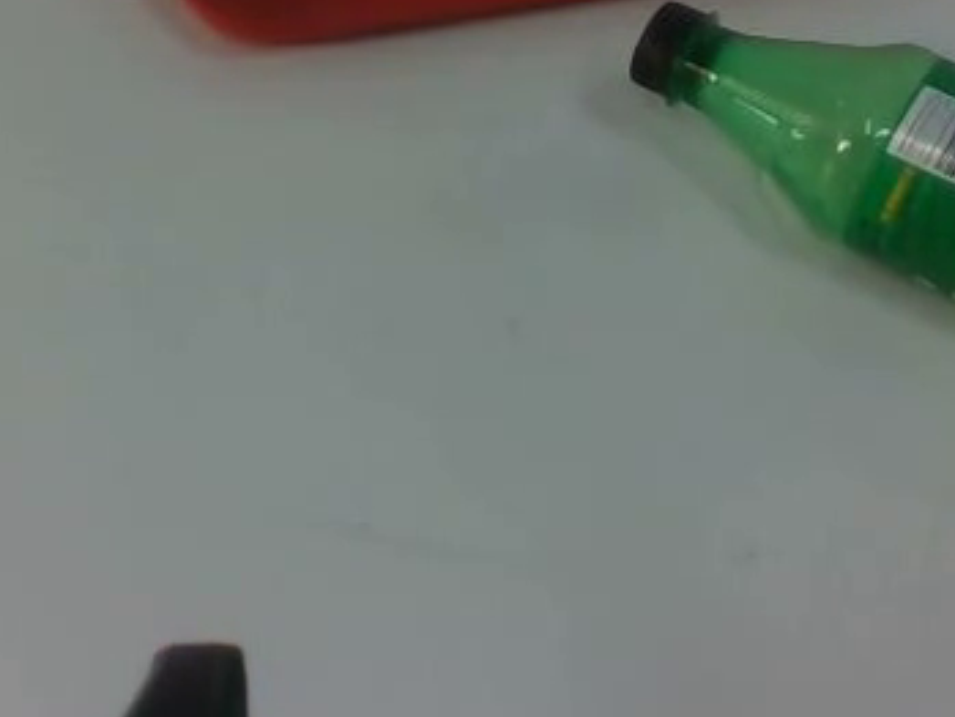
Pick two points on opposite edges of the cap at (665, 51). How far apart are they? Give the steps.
Real size: about 2.8 cm
Edge pixels: (646, 85), (689, 9)
Size in pixels = sqrt((689 - 646)^2 + (85 - 9)^2) = 87 px
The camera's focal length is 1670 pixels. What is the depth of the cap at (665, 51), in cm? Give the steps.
Distance = focal length * real size / size in pixels = 1670 * 2.8 / 87 = 53.7 cm
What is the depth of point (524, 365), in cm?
49.9
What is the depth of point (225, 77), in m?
0.578
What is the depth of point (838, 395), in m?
0.494
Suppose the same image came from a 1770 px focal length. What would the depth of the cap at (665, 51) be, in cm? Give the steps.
Distance = focal length * real size / size in pixels = 1770 * 2.8 / 87 = 57.0 cm
